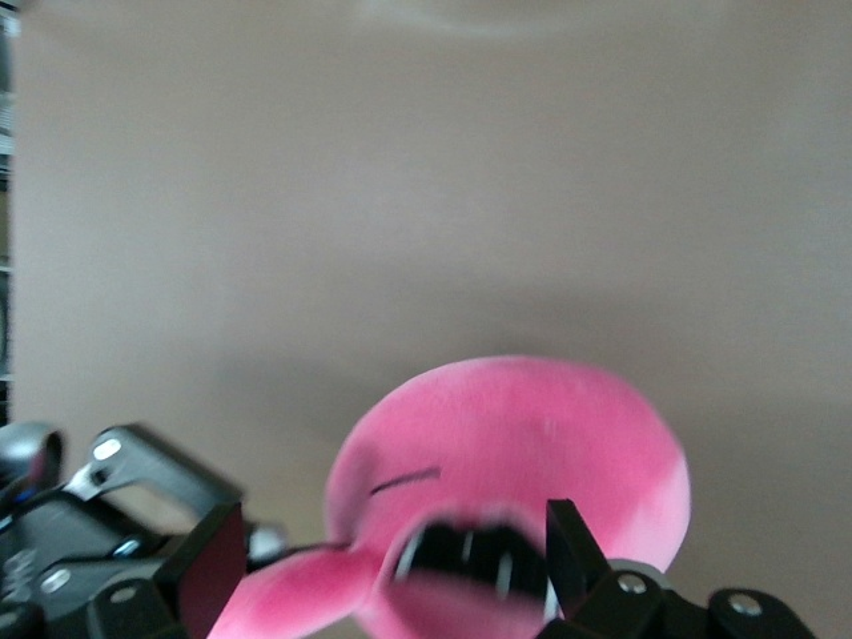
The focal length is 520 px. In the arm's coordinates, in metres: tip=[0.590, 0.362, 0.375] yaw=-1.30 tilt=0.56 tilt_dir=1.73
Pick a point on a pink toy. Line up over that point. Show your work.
Pink toy: pixel (445, 478)
Where the gripper would land: (456, 471)
Gap right in the picture ~ -0.004 m
Gap up in the picture ~ -0.002 m
Picture right, in the arm's axes = (cos(yaw), sin(yaw)) = (cos(-1.30), sin(-1.30)) = (0.267, -0.964)
Picture up, in the arm's axes = (-sin(yaw), cos(yaw)) = (0.964, 0.267)
Move = gap right * picture right + gap up * picture up = -0.004 * (0.267, -0.964) + (-0.002) * (0.964, 0.267) = (-0.003, 0.003) m
New position = tip + move = (0.590, 0.362) + (-0.003, 0.003) = (0.587, 0.365) m
Distance to move = sqrt((-0.003)**2 + 0.003**2) = 0.004 m
Lined up before moving (within 0.02 m)? 0.004 < 0.02, so yes
